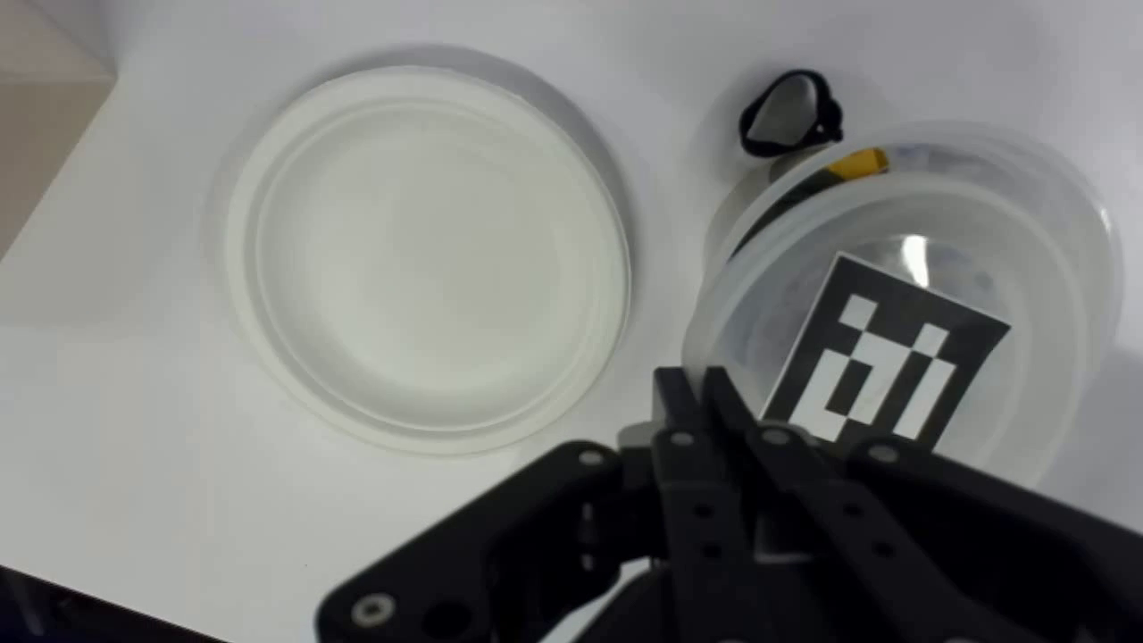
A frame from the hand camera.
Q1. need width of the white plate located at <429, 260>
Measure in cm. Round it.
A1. Roughly 15 centimetres.

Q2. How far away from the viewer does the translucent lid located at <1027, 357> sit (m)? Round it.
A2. Roughly 0.18 metres.

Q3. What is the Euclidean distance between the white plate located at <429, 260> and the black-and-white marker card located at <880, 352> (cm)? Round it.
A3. Roughly 16 centimetres.

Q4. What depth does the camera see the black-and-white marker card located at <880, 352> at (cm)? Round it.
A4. Roughly 18 centimetres.

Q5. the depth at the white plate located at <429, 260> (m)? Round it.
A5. Roughly 0.25 metres.

